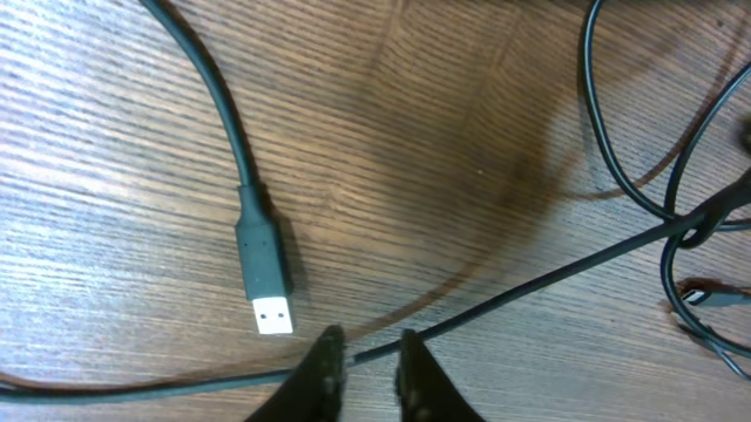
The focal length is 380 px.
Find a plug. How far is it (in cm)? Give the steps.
Position in the image: (256, 230)
Edges: (250, 186), (274, 333)
Apparent size = √((274 - 250)² + (333 - 186)²) = 149 px
Actual size ≈ 4.9 cm
Distance from the camera = focal length × actual size / apparent size = 380 × 4.9 / 149 = 12.5 cm
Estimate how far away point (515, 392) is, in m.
0.187
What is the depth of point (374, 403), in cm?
16.7
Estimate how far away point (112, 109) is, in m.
0.103
